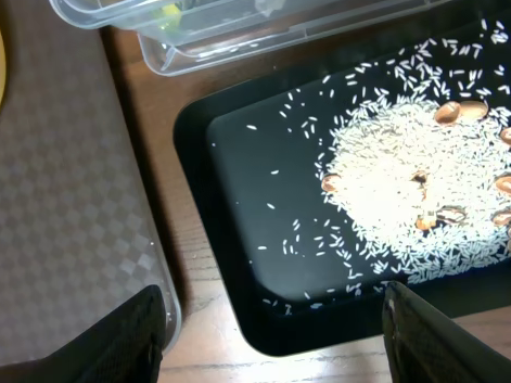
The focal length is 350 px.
The left/right displacement of the rice-strewn black tray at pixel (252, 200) relative to the tool tip is 1.2 cm left.
In the gripper's forward direction, the gap from the tips to the rice-strewn black tray measures 17.2 cm.
